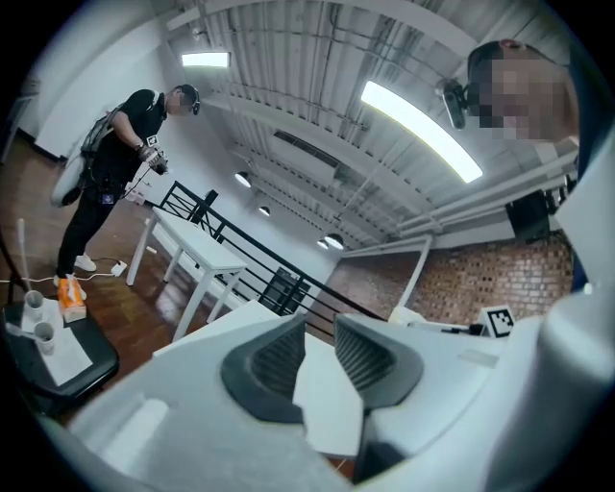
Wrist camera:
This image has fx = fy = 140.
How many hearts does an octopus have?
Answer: An octopus has three hearts.
What's farther from the viewpoint: the spot at column 236, row 209 or the spot at column 341, row 244? Answer in JSON.
Answer: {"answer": "spot at column 236, row 209"}
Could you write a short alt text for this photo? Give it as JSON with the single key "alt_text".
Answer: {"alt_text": "Fisheye view past a gripper's dark ribbed jaws into a room with two people, white tables and a black railing"}
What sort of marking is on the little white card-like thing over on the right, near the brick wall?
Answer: It has a blocky black-and-white square marker printed on it.
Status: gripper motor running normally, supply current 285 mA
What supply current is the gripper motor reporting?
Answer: The gripper motor is reporting a supply current of 285 mA.
How much more distant from the viewpoint is the spot at column 399, row 300 than the table at column 223, row 323? Measure in feet. Answer in JSON.
Answer: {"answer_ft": 5.3}
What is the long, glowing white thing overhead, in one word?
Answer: Light
